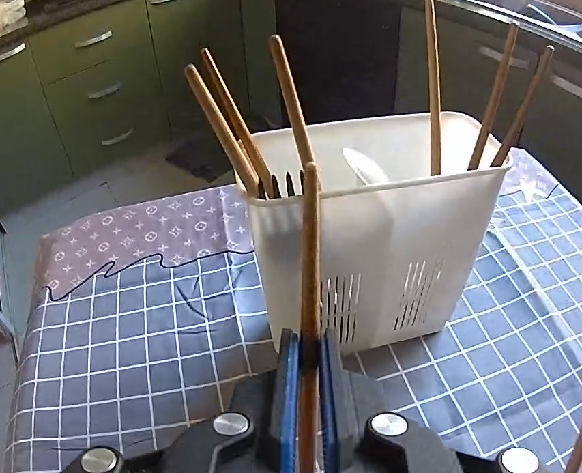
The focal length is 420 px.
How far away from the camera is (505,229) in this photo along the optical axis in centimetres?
39.1

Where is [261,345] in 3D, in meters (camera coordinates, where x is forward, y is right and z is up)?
(0.317, -0.023, -0.084)

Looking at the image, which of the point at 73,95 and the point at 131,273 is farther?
the point at 73,95

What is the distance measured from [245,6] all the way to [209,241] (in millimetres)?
1528

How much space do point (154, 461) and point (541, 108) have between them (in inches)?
37.17

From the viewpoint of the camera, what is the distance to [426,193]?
19.9cm

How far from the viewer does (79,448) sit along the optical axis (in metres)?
0.25

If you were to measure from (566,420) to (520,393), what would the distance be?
45 mm

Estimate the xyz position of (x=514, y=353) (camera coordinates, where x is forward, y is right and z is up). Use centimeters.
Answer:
(29.1, 17.6, -9.3)

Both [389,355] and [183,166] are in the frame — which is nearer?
[389,355]

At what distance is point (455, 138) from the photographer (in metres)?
0.24

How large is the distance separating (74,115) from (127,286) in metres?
1.43

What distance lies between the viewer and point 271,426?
81mm

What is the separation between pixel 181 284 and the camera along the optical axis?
0.37m

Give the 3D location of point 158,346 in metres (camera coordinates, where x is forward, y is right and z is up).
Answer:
(0.320, -0.107, -0.088)

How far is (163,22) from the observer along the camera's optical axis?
1.47 metres

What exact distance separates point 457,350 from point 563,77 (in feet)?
2.29

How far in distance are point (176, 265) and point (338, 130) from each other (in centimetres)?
21.7

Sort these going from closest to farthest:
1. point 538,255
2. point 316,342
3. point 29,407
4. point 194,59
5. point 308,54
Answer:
point 316,342 → point 29,407 → point 538,255 → point 308,54 → point 194,59

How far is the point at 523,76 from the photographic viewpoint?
0.76 meters

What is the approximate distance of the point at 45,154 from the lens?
149.1cm

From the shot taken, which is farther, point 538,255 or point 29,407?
point 538,255

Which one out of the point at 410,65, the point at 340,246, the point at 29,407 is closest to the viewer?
the point at 340,246
